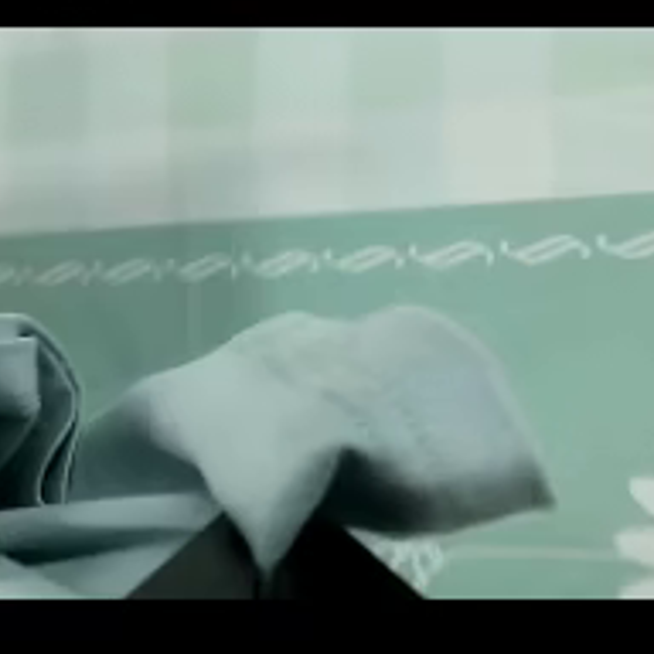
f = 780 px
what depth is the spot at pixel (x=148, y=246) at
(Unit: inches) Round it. 14 inches.
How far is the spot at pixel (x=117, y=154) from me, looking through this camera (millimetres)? 355 millimetres.
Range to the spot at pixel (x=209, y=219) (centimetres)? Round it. 35 centimetres.
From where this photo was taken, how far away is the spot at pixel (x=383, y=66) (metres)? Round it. 0.34 metres.
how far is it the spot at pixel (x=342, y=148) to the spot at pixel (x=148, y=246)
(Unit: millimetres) 98 millimetres.
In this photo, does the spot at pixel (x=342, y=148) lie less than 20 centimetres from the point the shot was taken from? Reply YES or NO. NO.
